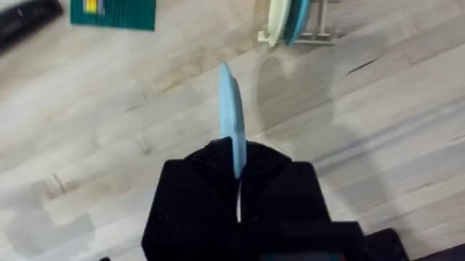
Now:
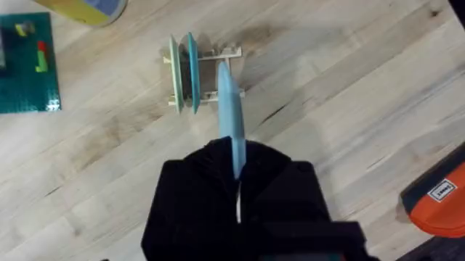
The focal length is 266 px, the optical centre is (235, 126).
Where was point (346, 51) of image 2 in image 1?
[456, 10]
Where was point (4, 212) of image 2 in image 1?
[88, 120]
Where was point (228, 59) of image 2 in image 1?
[327, 2]
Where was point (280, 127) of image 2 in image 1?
[366, 81]
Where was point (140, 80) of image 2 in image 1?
[233, 13]
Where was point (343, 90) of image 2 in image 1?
[443, 52]
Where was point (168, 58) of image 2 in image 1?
out of view
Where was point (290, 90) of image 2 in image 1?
[384, 44]
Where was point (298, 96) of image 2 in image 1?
[392, 51]
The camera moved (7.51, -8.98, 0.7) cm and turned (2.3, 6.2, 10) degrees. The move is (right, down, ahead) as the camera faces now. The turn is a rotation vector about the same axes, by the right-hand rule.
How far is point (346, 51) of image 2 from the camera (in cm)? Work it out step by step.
In image 1: (456, 10)
Lens distortion: small
Without the rotation = (456, 10) rotated by (-2.3, -6.2, -10) degrees = (388, 0)
Shift in y = 0 − 51 = -51 px
Pixels from centre = 0 − 126 = -126 px
Depth = (focal length × move down − pixels from centre × move ahead) / shift = (266 × (-8.98) − (-126) × 0.7) / (-51) = (-2388.68 − (-88.2)) / (-51) = -2300.48 / (-51) = 45.1 cm
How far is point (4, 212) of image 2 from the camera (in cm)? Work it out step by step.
In image 1: (88, 120)
Lens distortion: small
Without the rotation = (88, 120) rotated by (-2.3, -6.2, -10) degrees = (50, 161)
Shift in y = 161 − 212 = -51 px
Pixels from centre = 161 − 126 = 35 px
Depth = (focal length × move down − pixels from centre × move ahead) / shift = (266 × (-8.98) − 35 × 0.7) / (-51) = (-2388.68 − 24.5) / (-51) = -2413.18 / (-51) = 47.3 cm
